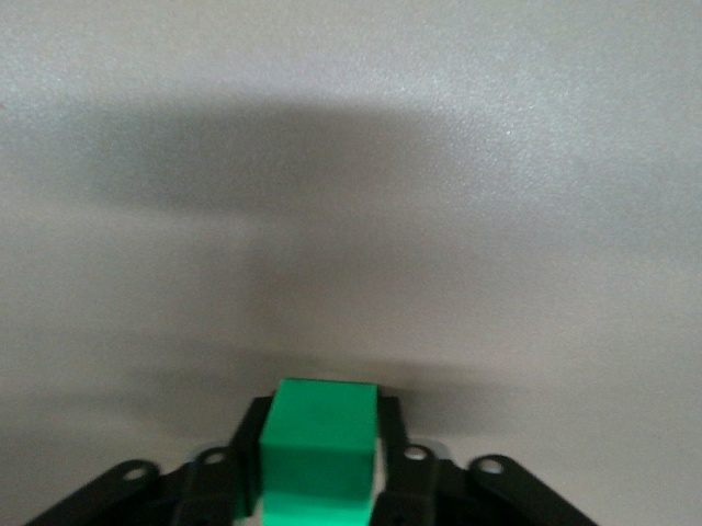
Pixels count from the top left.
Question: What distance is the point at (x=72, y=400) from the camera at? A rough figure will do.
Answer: approximately 17 centimeters

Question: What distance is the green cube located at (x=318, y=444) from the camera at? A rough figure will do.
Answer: approximately 12 centimeters

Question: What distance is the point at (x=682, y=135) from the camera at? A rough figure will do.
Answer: approximately 13 centimeters

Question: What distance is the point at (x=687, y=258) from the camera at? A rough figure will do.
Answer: approximately 14 centimeters

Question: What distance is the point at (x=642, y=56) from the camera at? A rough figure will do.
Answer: approximately 12 centimeters

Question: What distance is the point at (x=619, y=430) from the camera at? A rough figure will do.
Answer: approximately 16 centimeters

